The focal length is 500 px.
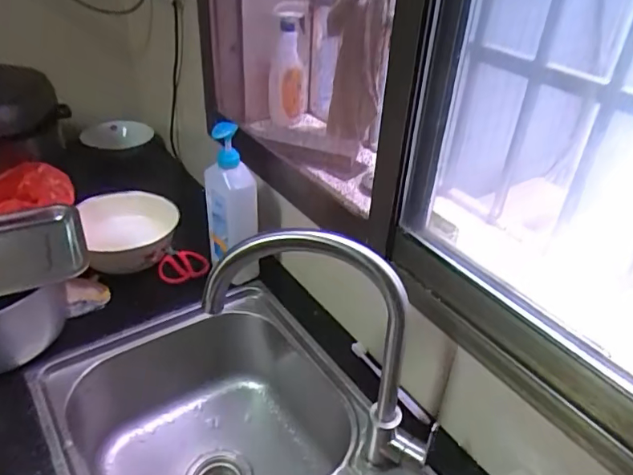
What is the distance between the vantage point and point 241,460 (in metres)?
0.896

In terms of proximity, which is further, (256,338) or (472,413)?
(256,338)

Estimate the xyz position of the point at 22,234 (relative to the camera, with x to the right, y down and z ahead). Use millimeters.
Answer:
(-471, -4, 841)

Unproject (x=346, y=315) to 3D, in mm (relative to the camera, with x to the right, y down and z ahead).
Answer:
(53, 138, 887)

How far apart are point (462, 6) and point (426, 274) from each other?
1.049ft

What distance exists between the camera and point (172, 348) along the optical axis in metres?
0.940

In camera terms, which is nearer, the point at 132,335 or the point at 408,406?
the point at 408,406

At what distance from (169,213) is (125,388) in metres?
0.351

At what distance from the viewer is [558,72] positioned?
2.170 feet

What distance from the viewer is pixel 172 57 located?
132.4 cm

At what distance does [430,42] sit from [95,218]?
0.782 m

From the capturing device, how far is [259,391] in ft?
3.179

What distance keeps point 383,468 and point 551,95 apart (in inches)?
22.44

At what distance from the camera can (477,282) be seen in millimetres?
577

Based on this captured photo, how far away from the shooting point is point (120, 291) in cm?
95.4

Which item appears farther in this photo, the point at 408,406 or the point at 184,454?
the point at 184,454

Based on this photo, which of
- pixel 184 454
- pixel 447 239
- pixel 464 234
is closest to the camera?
pixel 447 239

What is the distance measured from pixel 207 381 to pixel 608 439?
2.298ft

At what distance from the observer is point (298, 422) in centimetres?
93.8

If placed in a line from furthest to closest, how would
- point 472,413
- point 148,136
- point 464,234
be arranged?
point 148,136
point 464,234
point 472,413

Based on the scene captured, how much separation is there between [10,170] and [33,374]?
16.25 inches

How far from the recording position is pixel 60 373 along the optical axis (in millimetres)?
786

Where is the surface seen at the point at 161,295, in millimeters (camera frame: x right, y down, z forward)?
(-281, 106, 937)
